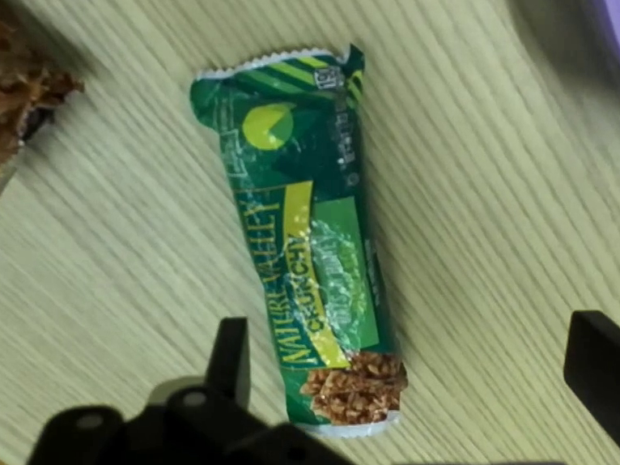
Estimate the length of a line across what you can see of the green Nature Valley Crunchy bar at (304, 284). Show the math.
Actual size ~ 13.0 cm
Edge pixels: (274, 55), (324, 432)
Apparent size = sqrt((324 - 274)**2 + (432 - 55)**2) = 380 px
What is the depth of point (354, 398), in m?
0.210
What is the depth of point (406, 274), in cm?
21.2
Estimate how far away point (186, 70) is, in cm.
17.9
